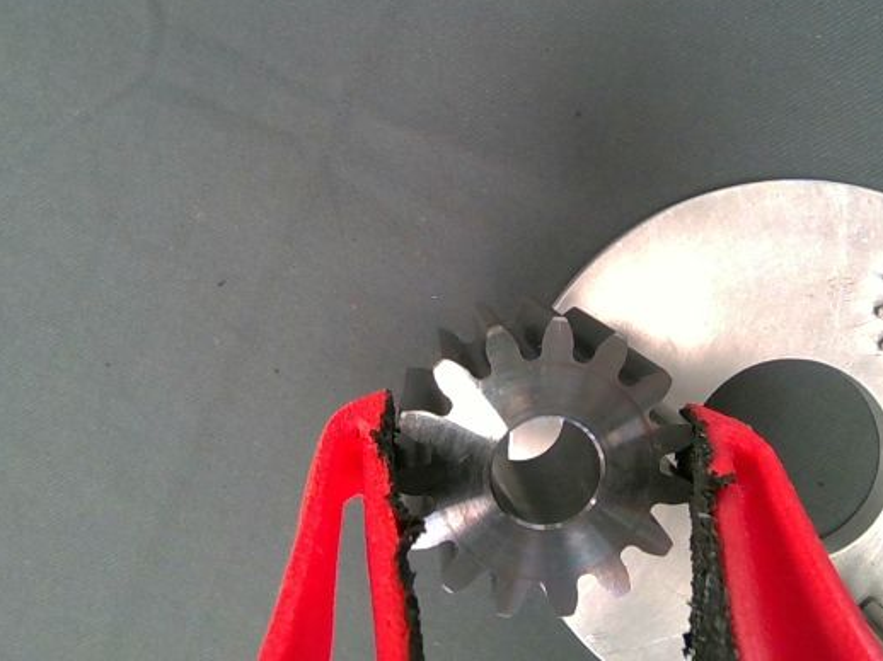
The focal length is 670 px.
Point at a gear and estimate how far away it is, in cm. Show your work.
Pixel: (536, 472)
Edges: (545, 309), (545, 590)
Span in the image = 590 − 309 = 281 px
Physical span ≈ 3.8 cm
Depth = focal length × physical span ÷ span in the image = 670 × 3.8 ÷ 281 = 9.1 cm
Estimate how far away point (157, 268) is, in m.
0.171
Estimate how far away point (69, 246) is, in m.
0.172
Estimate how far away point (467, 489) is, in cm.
8.8
